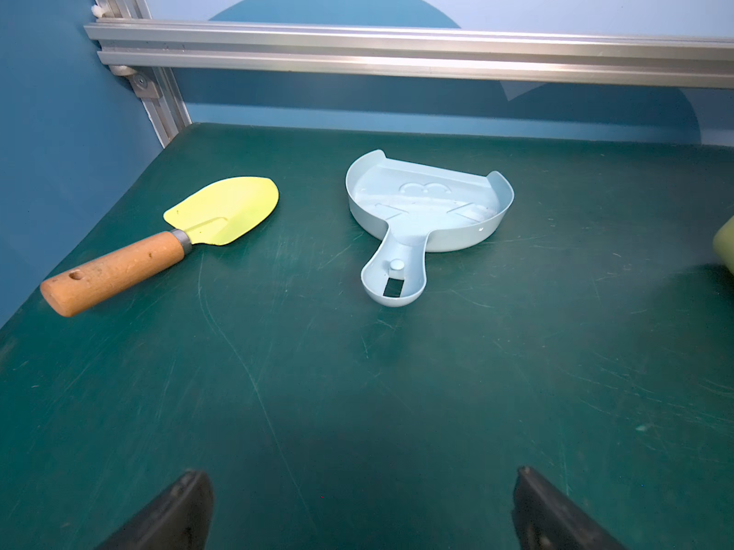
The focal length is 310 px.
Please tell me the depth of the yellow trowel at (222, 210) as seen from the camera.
27.3 cm.
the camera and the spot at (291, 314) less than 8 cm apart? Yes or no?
No.
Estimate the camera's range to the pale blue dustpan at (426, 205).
28.5 cm.
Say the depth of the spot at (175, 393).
17.1 cm.
